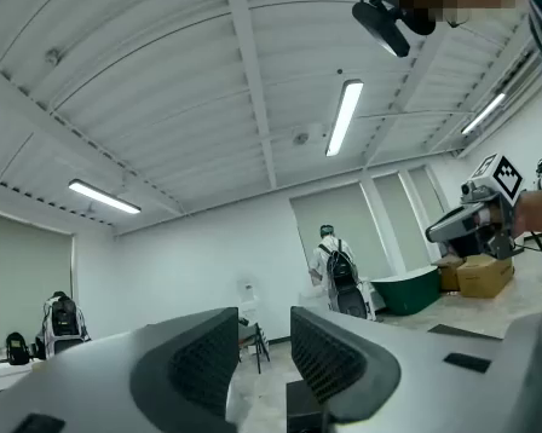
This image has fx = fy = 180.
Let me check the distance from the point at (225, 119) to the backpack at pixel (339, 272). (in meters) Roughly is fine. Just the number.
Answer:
2.24
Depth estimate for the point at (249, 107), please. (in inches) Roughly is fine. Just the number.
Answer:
71
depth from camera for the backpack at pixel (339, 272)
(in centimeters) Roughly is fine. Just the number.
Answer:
212
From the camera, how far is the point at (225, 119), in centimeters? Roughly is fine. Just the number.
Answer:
187
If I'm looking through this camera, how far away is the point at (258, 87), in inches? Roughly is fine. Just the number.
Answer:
55
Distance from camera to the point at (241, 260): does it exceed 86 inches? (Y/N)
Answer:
Y.
